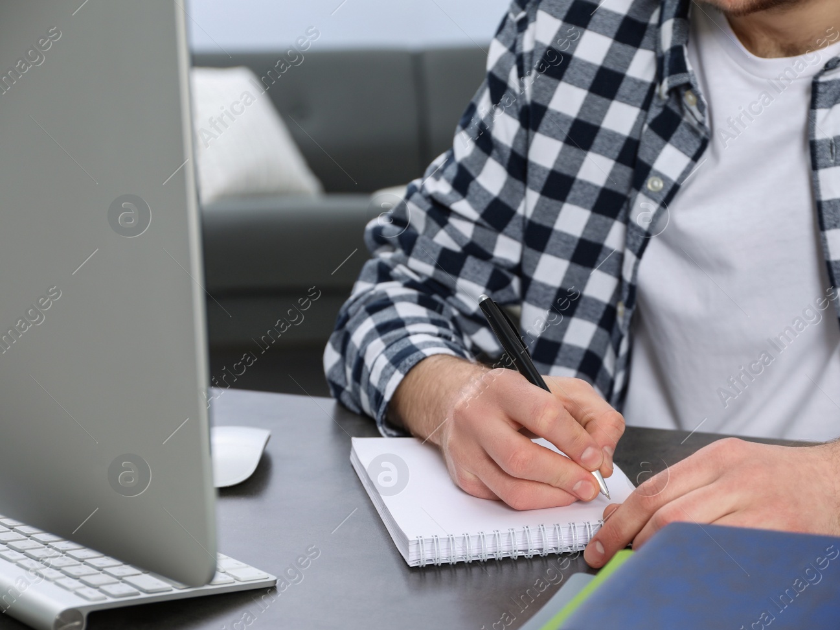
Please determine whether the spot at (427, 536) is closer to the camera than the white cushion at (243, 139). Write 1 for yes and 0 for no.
1
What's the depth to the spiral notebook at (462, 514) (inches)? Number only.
36.5
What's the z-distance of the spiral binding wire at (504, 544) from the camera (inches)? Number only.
34.9
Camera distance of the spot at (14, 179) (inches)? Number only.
30.3
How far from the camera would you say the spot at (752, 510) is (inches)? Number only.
34.6
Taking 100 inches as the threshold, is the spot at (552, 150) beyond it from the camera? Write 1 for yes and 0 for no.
0
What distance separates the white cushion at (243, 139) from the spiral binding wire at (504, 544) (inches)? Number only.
89.8
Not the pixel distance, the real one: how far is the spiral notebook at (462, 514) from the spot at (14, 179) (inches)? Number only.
13.5
